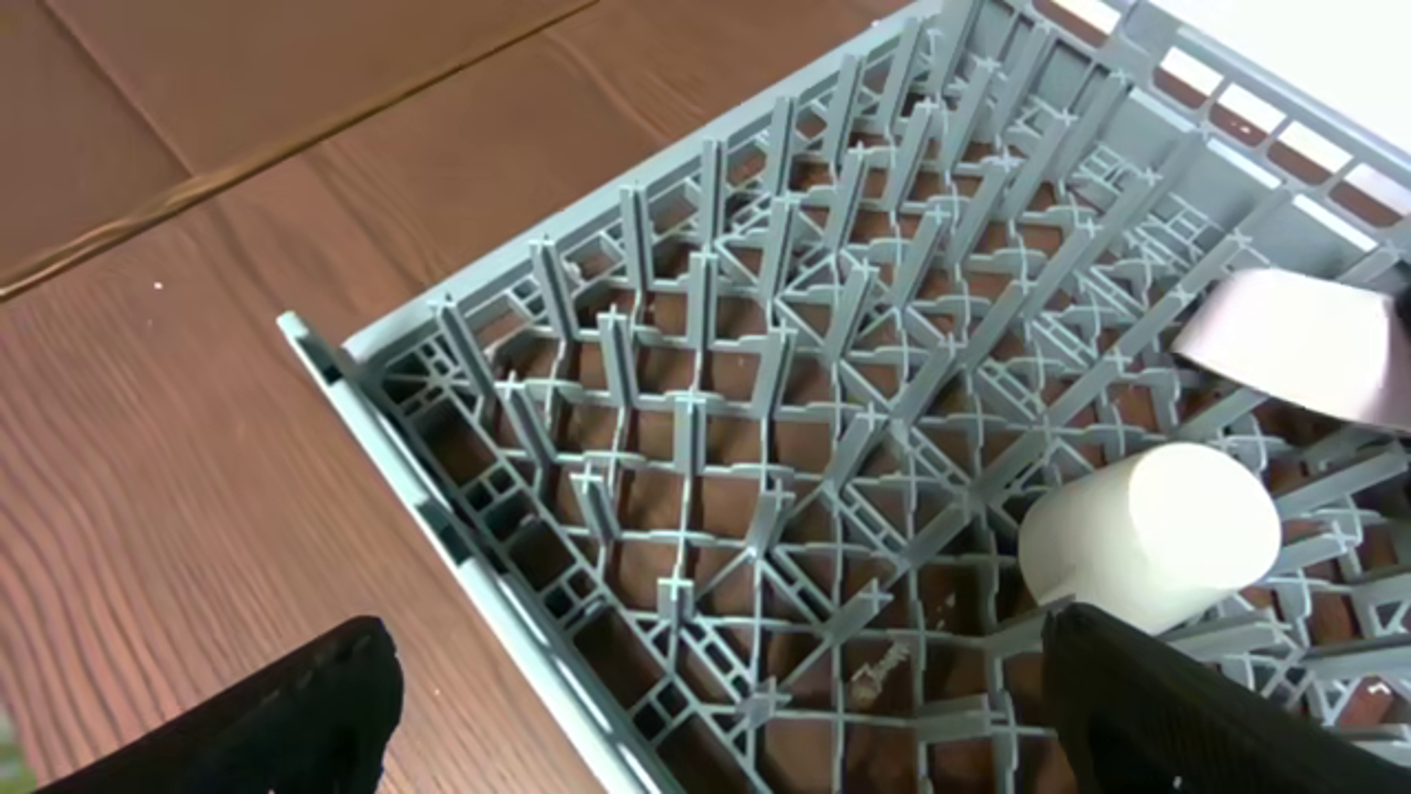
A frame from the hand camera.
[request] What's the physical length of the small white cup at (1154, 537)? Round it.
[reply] Approximately 10 centimeters
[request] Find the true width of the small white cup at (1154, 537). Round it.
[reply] Approximately 6 centimeters
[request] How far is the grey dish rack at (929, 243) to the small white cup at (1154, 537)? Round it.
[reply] Approximately 19 centimeters
